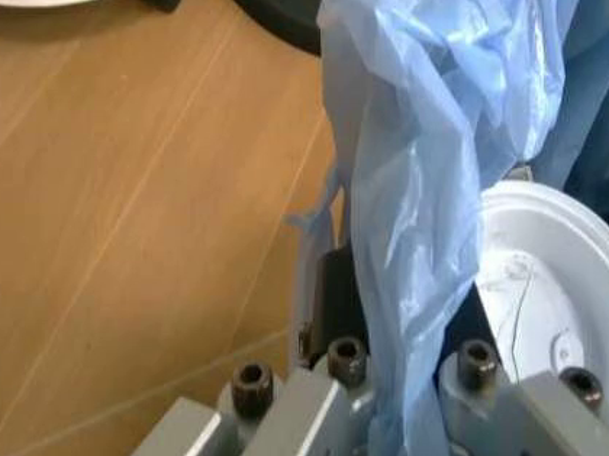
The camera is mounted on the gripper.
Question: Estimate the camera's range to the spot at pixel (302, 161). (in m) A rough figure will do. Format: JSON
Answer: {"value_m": 0.54}

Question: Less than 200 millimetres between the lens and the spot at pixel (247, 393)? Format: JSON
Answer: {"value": true}

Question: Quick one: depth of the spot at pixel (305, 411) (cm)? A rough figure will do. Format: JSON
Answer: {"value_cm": 8}

